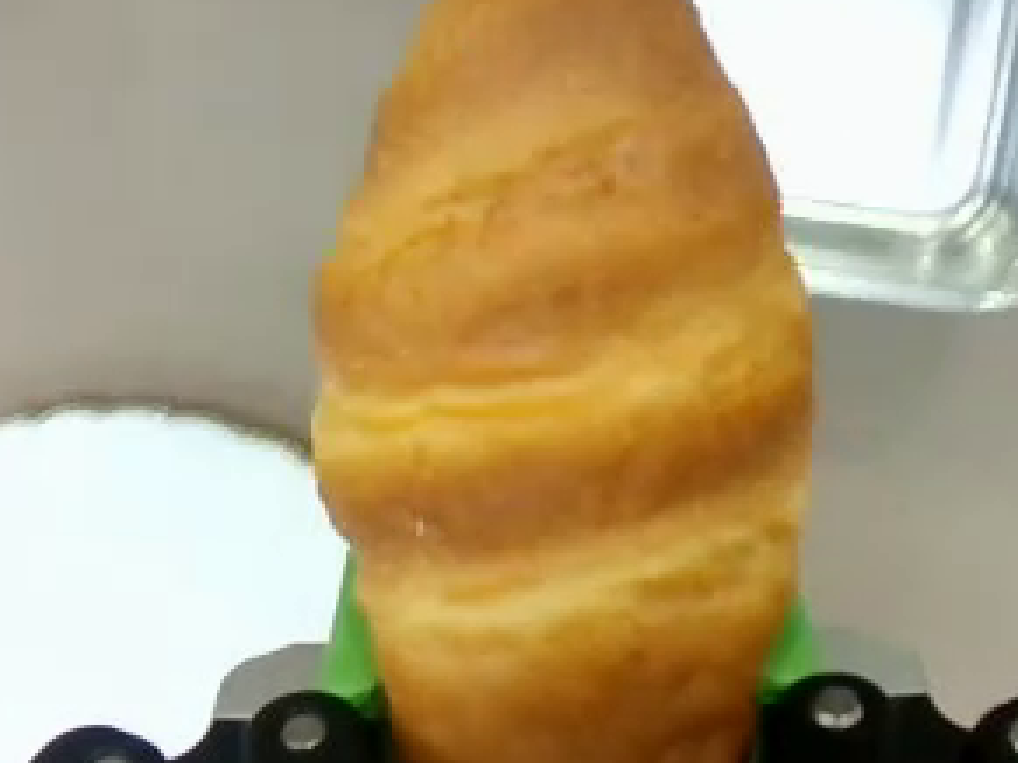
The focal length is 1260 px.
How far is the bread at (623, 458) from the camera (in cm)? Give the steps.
True span ≈ 4.5 cm
Edges: (316, 458), (806, 458)
Span in the image = 806 - 316 = 490 px
Depth = focal length × true span / span in the image = 1260 × 4.5 / 490 = 11.6 cm
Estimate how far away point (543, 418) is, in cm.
10.6
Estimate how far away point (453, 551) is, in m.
0.11
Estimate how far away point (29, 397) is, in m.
0.35
